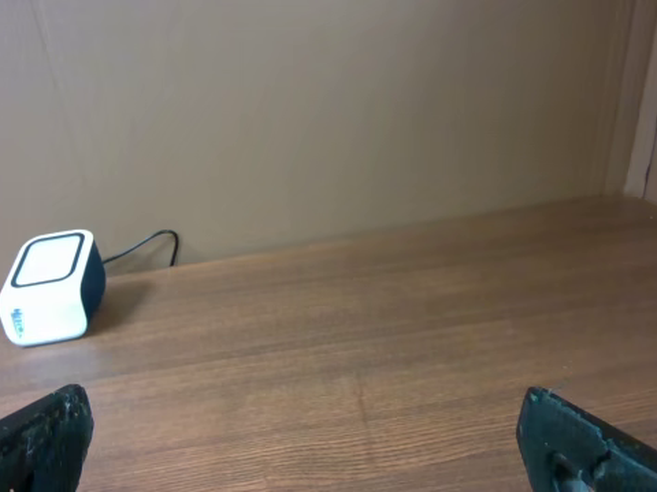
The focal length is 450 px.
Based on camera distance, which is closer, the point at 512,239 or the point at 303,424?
the point at 303,424

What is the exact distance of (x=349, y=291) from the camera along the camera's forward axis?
0.511 m

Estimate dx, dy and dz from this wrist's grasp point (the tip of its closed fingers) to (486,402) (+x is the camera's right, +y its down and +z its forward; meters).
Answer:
(0.124, 0.084, 0.247)

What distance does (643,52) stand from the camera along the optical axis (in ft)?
2.029

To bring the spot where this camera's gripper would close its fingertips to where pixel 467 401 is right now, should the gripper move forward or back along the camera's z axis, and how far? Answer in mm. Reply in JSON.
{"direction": "forward", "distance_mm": 250}

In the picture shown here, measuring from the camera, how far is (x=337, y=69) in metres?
0.568

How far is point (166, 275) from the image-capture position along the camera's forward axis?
600 mm

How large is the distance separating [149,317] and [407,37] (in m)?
0.468

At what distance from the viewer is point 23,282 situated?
469 millimetres

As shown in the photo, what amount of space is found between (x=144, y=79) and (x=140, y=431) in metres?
0.411

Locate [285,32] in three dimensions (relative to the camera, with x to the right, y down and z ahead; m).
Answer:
(-0.053, -0.264, 0.542)

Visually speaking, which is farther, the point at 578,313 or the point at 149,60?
the point at 149,60

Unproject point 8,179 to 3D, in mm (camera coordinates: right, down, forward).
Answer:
(-420, -87, 557)

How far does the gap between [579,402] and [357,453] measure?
0.169m

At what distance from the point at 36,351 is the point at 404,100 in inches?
21.14

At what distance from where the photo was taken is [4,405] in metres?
0.389

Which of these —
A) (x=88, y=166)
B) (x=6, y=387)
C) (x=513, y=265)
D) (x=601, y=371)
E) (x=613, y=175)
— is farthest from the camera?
(x=613, y=175)

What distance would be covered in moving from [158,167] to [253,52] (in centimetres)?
19.5

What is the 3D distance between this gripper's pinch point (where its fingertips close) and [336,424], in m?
0.262

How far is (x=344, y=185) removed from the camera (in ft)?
2.064

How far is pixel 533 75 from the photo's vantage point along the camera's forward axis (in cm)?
60.9

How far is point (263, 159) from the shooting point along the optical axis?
59.8cm

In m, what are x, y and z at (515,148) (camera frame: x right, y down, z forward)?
(0.266, -0.140, 0.646)

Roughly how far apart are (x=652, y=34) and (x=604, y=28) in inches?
2.75

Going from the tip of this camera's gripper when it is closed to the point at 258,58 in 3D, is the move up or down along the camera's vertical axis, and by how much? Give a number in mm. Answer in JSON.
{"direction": "up", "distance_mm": 270}

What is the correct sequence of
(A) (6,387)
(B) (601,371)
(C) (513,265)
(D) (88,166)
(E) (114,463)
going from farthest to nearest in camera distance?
(D) (88,166)
(C) (513,265)
(A) (6,387)
(B) (601,371)
(E) (114,463)

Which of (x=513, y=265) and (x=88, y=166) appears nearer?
(x=513, y=265)
